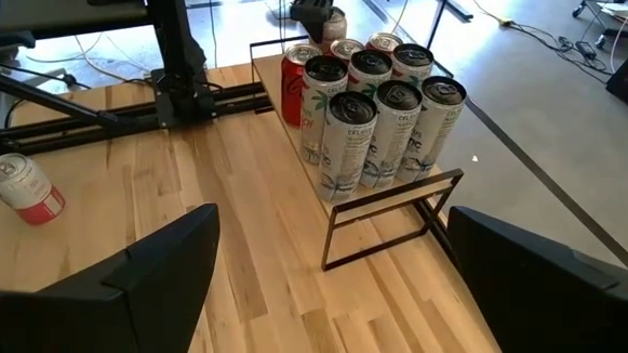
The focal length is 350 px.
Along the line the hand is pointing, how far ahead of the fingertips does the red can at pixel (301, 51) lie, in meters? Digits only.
0.45
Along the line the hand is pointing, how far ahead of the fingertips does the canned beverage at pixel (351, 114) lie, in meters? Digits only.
0.28
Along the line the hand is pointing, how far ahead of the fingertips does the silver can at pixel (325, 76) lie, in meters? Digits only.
0.34
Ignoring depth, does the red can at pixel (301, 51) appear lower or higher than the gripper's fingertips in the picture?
Higher.
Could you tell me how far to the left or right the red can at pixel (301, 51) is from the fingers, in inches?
left 1
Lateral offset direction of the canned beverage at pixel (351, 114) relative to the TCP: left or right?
right
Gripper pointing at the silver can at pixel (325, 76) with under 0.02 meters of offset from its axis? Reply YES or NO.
YES.
